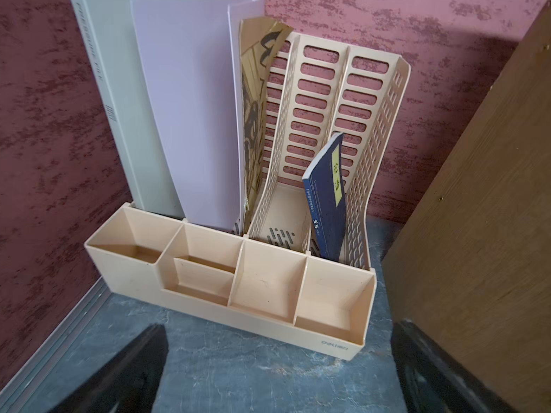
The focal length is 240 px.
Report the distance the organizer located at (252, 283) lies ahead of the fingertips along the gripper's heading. roughly 0.176 m
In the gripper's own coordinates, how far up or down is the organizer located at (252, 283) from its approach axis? down 0.151 m
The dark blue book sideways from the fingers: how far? right 0.059 m
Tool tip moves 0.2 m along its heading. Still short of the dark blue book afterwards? yes
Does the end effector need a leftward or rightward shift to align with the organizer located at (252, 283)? left
